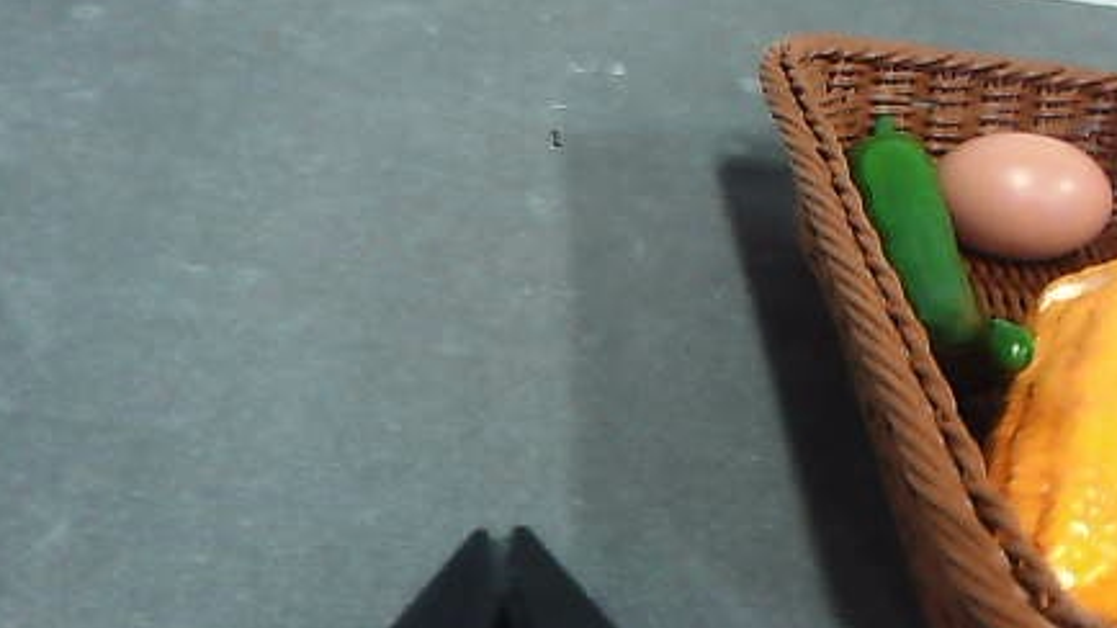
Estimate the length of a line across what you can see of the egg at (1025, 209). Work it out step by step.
Real size ≈ 4.6 cm
Opposite edges: (1025, 132), (1025, 258)
Size in pixels = 258 − 132 = 126 px
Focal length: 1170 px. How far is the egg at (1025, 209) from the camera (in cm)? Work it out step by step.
Distance = focal length × real size ÷ size in pixels = 1170 × 4.6 ÷ 126 = 42.7 cm
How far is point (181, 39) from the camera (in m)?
0.542
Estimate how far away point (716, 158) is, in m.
0.504
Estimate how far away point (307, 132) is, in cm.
48.0
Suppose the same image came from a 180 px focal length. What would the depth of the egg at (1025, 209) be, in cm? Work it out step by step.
Distance = focal length × real size ÷ size in pixels = 180 × 4.6 ÷ 126 = 6.6 cm
